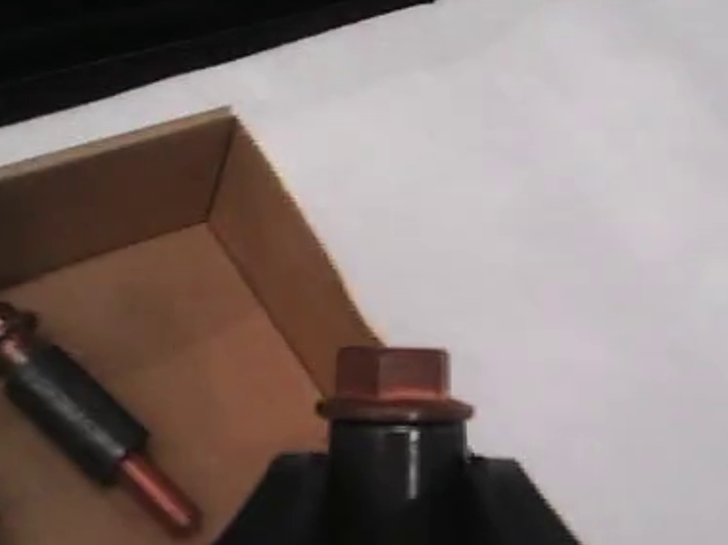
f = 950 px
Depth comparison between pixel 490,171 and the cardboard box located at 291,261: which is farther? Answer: Pixel 490,171.
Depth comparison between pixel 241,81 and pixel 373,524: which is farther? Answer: Pixel 241,81.
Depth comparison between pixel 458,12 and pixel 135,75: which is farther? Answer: Pixel 458,12.
